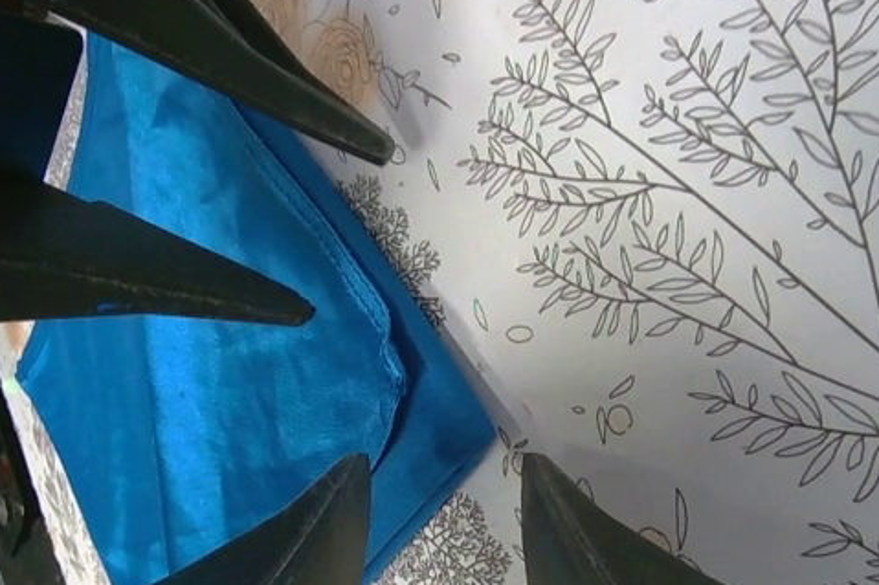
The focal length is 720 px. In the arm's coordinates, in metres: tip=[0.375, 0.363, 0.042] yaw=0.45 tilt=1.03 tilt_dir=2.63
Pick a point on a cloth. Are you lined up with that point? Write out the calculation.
Cloth: pixel (189, 426)
Where the gripper would land if it went straight down: (515, 455)
Offset right in the picture: about -0.153 m
Offset up in the picture: about -0.009 m (measured in the arm's xy plane; from this camera angle, the point appears above the landing spot)
Picture right, in the arm's axes = (cos(yaw), sin(yaw)) = (cos(0.45), sin(0.45)) = (0.900, 0.435)
Picture up, in the arm's axes = (-sin(yaw), cos(yaw)) = (-0.435, 0.900)
Move = offset right * picture right + offset up * picture up = -0.153 * (0.900, 0.435) + (-0.009) * (-0.435, 0.900) = (-0.134, -0.075) m
Goal = tip + move = (0.375, 0.363) + (-0.134, -0.075) = (0.241, 0.288) m
Length of the move = sqrt((-0.134)^2 + (-0.075)^2) = 0.154 m
Lined up (within 0.02 m)? 0.154 >= 0.02, so no
